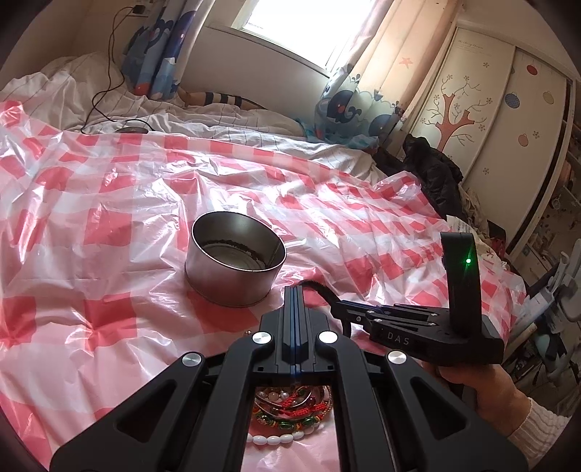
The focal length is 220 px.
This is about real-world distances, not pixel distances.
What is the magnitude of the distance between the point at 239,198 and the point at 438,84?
202.8 cm

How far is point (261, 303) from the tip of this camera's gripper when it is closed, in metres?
0.100

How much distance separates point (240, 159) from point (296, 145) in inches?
12.26

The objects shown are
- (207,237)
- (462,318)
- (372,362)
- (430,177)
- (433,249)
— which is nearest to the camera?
(372,362)

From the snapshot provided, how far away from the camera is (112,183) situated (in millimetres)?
238

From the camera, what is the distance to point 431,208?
74.4 centimetres

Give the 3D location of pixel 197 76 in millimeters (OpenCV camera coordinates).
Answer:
(-403, -709, 746)

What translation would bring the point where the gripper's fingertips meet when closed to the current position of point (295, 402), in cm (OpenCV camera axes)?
(0.6, 9.2, 0.6)

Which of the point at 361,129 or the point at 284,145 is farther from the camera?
the point at 361,129

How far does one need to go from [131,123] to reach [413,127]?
194.5 cm

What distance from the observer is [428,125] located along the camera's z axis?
1.417 metres

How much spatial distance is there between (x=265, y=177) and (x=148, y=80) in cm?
60.4

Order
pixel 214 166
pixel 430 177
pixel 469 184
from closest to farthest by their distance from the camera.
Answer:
pixel 214 166 < pixel 430 177 < pixel 469 184

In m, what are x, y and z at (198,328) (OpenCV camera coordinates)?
(-0.074, 0.074, 0.162)

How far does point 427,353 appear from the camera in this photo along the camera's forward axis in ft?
0.394

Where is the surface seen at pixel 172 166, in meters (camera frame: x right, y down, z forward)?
(-0.206, -0.124, 0.346)

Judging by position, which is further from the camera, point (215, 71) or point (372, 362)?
point (215, 71)

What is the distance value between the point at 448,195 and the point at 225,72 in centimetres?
116.4

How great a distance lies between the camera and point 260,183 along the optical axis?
0.466m

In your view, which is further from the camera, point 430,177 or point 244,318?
point 430,177

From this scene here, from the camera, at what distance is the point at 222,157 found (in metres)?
0.478

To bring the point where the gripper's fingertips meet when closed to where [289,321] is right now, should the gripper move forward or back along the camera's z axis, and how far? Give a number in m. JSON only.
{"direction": "back", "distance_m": 0.039}

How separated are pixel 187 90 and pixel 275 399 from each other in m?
1.079

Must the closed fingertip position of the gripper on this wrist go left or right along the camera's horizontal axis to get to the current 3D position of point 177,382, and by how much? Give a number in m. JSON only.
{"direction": "left", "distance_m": 0.034}

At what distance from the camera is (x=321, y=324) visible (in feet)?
0.306

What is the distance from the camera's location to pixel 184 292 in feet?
0.612

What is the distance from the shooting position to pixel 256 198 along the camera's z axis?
1.328ft
